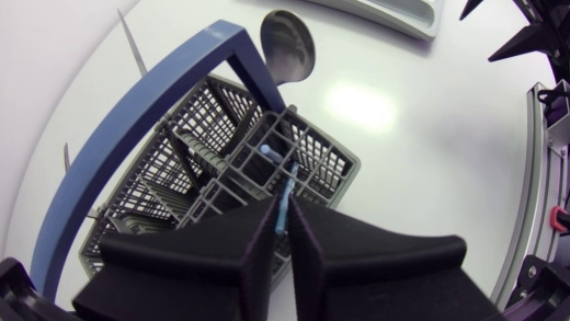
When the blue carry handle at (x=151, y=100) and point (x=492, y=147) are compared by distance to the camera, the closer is the blue carry handle at (x=151, y=100).
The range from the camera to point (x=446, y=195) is 24.9 centimetres.
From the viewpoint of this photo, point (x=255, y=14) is 37.3 centimetres away.
